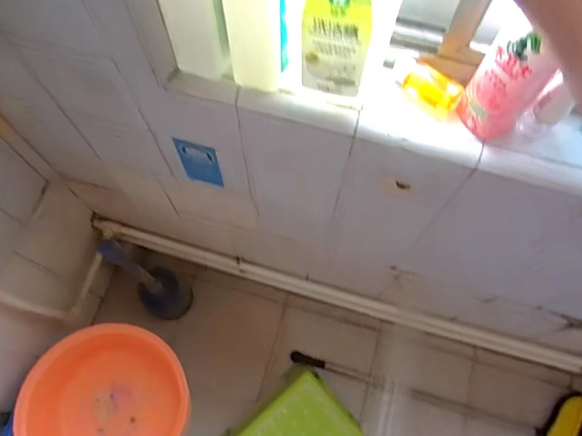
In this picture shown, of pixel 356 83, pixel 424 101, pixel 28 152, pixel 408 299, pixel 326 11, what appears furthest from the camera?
pixel 408 299

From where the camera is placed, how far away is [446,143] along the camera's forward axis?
1.710ft

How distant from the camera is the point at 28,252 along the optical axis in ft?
3.037

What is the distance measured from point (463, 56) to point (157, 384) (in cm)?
92.9

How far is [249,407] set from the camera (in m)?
1.224

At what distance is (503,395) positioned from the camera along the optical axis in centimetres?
124.4

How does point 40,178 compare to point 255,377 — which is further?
point 255,377

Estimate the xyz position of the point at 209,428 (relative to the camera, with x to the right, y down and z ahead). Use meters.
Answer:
(-0.224, 0.586, 1.178)

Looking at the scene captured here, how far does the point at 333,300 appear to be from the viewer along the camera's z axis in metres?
1.201

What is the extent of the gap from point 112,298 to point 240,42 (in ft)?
3.446

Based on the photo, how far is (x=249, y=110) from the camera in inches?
21.79

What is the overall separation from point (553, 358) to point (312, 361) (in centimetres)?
67.5

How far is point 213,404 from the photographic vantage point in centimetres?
121.0

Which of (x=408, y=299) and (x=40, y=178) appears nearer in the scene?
(x=40, y=178)

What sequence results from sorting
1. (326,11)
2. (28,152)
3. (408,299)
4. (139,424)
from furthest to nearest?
(408,299) > (139,424) > (28,152) > (326,11)

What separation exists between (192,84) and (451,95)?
32.6 centimetres

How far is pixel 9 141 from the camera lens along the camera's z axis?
82.1 centimetres

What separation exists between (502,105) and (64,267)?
3.256 feet

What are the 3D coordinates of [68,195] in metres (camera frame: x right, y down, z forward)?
(-0.528, -0.052, 1.042)

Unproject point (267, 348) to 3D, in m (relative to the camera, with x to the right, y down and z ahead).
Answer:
(-0.070, 0.394, 1.287)

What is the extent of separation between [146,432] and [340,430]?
45.2 cm

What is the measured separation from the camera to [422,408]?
1.271 m

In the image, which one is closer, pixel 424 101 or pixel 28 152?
pixel 424 101
